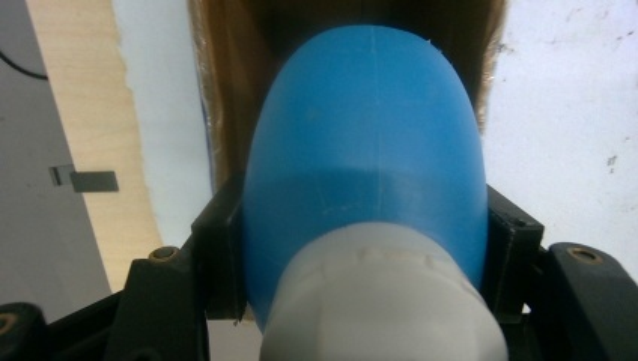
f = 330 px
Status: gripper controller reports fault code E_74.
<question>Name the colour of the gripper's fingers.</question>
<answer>black</answer>
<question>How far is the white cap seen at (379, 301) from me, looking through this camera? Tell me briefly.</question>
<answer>The estimated depth of the white cap seen at (379, 301) from the camera is 0.051 m.</answer>
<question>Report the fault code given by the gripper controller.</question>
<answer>E_74</answer>
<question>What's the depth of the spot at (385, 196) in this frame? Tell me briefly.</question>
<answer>The spot at (385, 196) lies at roughly 0.069 m from the camera.</answer>
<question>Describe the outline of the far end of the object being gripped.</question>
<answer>rounded</answer>
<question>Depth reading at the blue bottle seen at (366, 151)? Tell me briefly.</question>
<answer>Measured from the camera, the blue bottle seen at (366, 151) is 0.071 m away.</answer>
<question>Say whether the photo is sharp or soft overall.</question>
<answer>slightly soft and grainy</answer>
